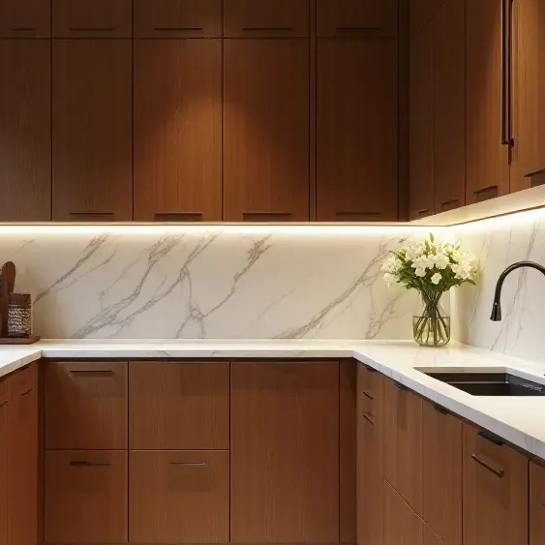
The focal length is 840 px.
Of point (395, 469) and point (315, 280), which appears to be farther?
point (315, 280)

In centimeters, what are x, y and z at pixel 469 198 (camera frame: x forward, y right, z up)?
(297, 67, 25)

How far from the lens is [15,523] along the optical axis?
3.10 meters

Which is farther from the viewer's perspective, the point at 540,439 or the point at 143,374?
the point at 143,374

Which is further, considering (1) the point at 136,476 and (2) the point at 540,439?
(1) the point at 136,476

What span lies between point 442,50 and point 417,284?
103cm

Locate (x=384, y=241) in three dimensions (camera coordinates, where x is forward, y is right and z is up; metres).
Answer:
(4.25, 0.55, 0.15)

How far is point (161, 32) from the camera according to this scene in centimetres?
381

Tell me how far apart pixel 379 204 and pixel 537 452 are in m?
2.31

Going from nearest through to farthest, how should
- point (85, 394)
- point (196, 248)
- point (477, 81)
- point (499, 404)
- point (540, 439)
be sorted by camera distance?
point (540, 439), point (499, 404), point (477, 81), point (85, 394), point (196, 248)

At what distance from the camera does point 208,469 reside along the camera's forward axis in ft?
11.8

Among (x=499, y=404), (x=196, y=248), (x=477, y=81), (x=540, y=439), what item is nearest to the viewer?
(x=540, y=439)

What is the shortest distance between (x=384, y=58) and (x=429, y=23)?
42cm

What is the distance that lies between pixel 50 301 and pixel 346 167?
61.8 inches

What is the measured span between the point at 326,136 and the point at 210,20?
75 centimetres

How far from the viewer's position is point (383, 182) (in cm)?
391

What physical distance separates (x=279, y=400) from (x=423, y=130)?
1.29m

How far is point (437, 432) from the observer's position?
246 centimetres

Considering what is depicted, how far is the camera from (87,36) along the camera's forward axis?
378cm

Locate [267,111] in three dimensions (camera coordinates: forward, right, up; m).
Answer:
(3.86, -0.03, 0.73)

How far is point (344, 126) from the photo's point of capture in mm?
3900

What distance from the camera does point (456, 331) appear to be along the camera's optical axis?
408 cm

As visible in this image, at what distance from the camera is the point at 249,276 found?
13.8ft
